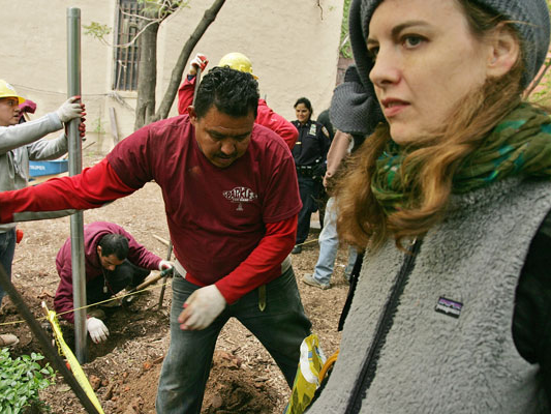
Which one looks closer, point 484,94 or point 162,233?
point 484,94

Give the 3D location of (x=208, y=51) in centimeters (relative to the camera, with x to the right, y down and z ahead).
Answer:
(-180, -416, 1191)

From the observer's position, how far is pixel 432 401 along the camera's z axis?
838 millimetres

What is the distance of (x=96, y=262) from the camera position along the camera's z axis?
14.0ft

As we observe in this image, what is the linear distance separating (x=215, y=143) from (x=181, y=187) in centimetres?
30

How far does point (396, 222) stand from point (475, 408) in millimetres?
351

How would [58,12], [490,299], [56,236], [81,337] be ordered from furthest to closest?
1. [58,12]
2. [56,236]
3. [81,337]
4. [490,299]

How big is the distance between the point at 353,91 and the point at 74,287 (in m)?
3.09

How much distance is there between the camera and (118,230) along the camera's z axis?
15.1 feet

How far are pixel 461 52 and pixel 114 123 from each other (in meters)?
12.3

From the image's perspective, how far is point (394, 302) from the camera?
917 millimetres

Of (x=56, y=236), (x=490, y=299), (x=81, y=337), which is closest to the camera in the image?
(x=490, y=299)

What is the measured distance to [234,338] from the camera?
4.11 meters

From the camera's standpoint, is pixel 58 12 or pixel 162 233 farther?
pixel 58 12

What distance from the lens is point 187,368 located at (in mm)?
2436

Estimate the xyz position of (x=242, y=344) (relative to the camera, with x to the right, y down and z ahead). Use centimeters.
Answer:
(-30, 124, 405)

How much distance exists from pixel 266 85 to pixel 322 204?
21.7 feet

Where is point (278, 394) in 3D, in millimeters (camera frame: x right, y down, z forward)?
(23, 1436, 3421)

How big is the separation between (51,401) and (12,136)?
203 cm

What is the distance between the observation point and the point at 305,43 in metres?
12.9

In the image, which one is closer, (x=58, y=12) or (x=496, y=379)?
(x=496, y=379)

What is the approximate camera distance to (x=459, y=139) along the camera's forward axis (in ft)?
2.55

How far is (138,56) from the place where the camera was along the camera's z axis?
12.0 metres
